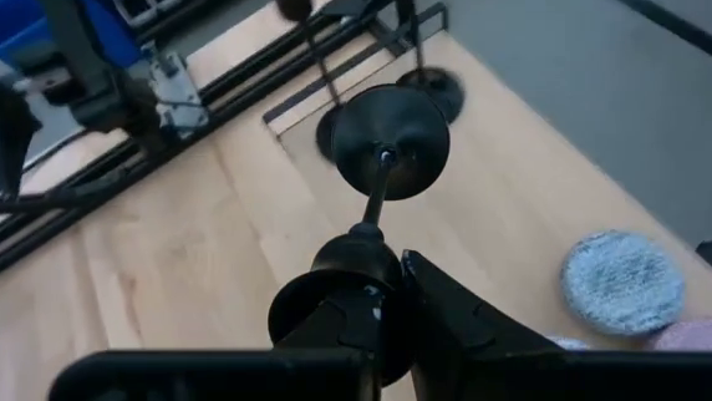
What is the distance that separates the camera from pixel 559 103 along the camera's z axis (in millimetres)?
1425

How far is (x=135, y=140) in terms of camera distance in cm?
59.1

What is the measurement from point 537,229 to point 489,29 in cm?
156.9

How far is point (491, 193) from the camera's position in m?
0.320

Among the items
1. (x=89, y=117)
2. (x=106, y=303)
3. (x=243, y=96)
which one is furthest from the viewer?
(x=243, y=96)

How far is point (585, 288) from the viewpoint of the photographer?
0.242m

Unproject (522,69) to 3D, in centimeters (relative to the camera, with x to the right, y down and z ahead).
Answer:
(62.6, -49.5, 151.9)

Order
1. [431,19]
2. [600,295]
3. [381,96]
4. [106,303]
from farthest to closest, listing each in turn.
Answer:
1. [106,303]
2. [431,19]
3. [600,295]
4. [381,96]

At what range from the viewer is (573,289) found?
245mm

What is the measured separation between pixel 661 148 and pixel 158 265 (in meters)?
1.458

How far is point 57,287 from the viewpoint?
568mm

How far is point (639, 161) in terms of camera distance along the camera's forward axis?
4.194 ft

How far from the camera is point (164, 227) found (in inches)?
22.23

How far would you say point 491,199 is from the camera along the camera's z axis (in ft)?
1.042

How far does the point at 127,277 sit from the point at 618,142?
1.433 metres

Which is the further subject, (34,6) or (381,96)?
(34,6)

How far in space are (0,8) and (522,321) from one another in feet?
8.389

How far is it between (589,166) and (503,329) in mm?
294

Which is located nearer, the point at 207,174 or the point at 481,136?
the point at 481,136

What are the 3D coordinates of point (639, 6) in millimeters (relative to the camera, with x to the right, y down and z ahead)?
(1060, -725, 1510)

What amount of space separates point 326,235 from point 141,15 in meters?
1.961

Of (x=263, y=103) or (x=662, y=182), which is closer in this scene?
(x=263, y=103)

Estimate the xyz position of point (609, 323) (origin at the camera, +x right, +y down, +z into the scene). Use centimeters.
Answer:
(14.6, 7.1, 23.3)
